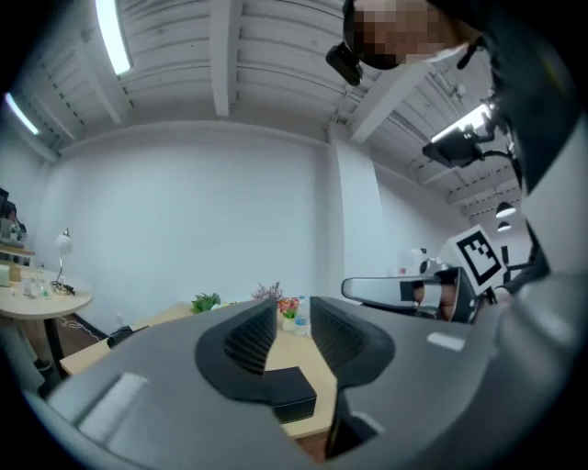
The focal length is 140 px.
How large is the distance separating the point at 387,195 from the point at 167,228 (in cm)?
287.4

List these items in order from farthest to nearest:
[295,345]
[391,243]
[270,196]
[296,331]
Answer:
[391,243], [270,196], [296,331], [295,345]

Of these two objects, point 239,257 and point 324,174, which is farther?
point 324,174

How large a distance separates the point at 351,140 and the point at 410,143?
145.8 centimetres

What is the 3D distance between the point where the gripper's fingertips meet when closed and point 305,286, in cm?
123.3

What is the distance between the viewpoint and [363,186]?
141.5cm

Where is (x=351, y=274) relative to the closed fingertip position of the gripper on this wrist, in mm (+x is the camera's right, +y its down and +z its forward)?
(485, 297, 1006)

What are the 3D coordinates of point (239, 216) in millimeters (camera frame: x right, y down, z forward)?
(-508, -169, 1232)

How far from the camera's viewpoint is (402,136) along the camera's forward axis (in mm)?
1747

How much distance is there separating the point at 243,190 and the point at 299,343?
1.316 meters

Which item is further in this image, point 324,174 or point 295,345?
point 324,174

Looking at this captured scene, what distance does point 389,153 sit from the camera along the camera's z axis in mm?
2148

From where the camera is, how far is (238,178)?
4.246ft

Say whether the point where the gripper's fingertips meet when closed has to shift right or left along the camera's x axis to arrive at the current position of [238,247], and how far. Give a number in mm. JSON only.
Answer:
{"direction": "left", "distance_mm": 502}

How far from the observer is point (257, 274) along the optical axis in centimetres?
117.6

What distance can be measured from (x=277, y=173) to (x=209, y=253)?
1.059 metres

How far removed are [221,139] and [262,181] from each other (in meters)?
0.756

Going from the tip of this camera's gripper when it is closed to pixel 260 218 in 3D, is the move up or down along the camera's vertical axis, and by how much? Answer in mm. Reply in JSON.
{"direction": "up", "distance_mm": 207}

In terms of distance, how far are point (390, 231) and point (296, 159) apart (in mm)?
1628

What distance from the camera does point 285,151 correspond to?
1.518m

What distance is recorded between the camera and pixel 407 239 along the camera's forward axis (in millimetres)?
1882

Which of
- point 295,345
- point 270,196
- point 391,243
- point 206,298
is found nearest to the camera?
point 295,345

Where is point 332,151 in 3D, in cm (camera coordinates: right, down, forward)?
(47.9, -104.0, 156.4)

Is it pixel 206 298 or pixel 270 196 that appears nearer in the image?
pixel 206 298

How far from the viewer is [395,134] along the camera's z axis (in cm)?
175.1

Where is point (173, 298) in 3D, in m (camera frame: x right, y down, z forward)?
(-1.069, 0.573, 0.931)

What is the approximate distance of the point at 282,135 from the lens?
1503mm
